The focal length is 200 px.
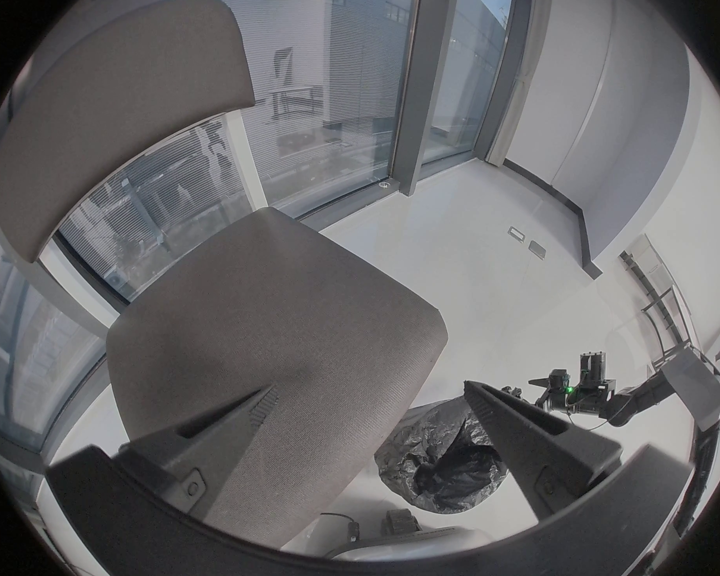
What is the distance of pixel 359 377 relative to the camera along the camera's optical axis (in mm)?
177

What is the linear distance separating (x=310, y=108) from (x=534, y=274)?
4.289 ft

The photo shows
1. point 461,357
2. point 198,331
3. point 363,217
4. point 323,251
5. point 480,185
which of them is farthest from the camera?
point 480,185

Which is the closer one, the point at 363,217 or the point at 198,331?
the point at 198,331

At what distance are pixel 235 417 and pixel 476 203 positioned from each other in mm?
1562

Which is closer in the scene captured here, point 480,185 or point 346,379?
point 346,379

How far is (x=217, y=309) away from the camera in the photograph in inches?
8.03

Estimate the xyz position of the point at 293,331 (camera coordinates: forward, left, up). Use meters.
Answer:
(0.197, 0.067, -0.043)

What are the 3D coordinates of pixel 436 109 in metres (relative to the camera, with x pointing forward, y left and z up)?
(0.993, -0.496, 1.163)

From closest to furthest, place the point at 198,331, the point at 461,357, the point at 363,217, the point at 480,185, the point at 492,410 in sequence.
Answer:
the point at 492,410, the point at 198,331, the point at 461,357, the point at 363,217, the point at 480,185

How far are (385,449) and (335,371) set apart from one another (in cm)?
29.4

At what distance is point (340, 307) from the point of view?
217mm

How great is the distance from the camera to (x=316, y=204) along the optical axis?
36.57 inches

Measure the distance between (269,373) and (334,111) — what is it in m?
0.925

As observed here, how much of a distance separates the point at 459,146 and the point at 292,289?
6.963ft

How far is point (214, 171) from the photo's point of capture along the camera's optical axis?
20.11 inches

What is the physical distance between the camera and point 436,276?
2.707ft

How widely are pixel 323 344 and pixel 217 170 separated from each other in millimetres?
691

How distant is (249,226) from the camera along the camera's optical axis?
11.49 inches

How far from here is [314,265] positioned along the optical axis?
251 mm

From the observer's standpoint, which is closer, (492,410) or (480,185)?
(492,410)

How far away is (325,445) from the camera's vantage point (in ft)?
0.464

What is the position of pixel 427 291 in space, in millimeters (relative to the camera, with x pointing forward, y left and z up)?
(780, -269, -14)
